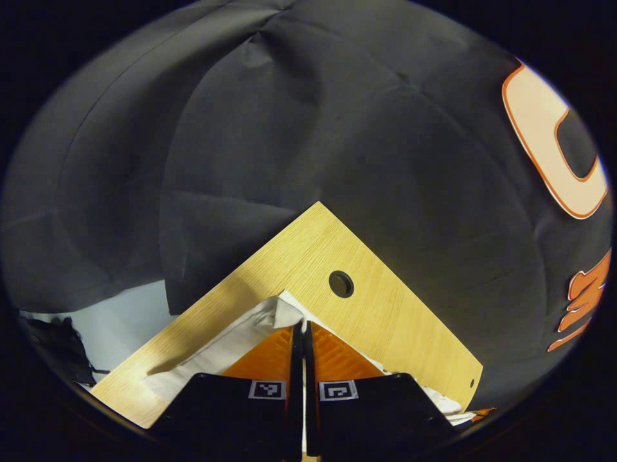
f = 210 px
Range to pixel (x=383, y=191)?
24.4 centimetres
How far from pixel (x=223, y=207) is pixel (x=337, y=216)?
17.2 centimetres
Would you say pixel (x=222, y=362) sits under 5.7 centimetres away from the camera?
No
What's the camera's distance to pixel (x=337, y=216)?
29.2 centimetres
